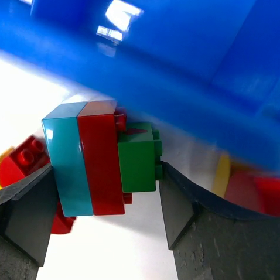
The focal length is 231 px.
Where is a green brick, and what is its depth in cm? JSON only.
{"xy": [138, 158], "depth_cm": 11.8}
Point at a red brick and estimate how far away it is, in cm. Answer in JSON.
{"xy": [100, 157], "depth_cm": 12.0}
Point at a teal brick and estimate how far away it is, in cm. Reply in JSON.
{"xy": [66, 160], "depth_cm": 12.3}
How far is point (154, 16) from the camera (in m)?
0.120
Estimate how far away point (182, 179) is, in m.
0.107
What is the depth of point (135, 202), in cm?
17.0
